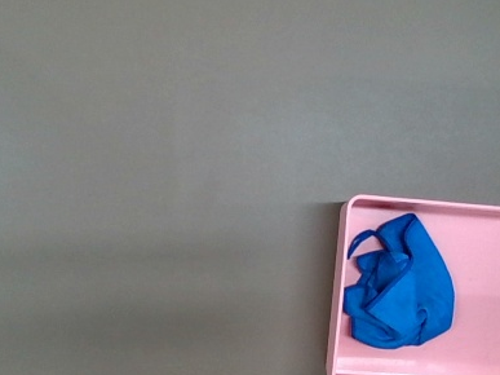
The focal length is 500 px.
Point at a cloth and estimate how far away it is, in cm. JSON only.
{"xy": [399, 303], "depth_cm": 58.5}
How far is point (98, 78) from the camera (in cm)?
59.6
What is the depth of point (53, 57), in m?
0.594
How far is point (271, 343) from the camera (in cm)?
64.0
